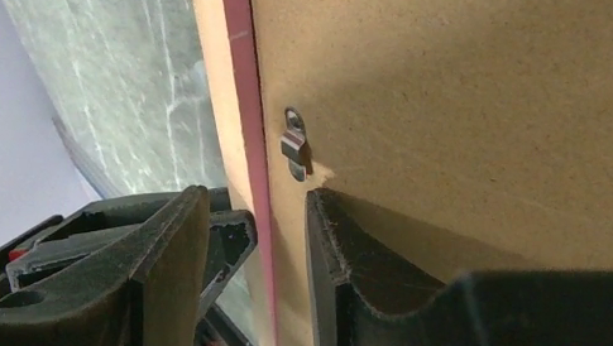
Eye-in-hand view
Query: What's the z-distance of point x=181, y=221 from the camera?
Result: Approx. 112 millimeters.
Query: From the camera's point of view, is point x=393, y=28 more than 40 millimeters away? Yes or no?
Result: Yes.
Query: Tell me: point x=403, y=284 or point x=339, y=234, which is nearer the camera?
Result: Point x=403, y=284.
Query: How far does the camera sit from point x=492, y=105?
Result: Approx. 88 millimeters.
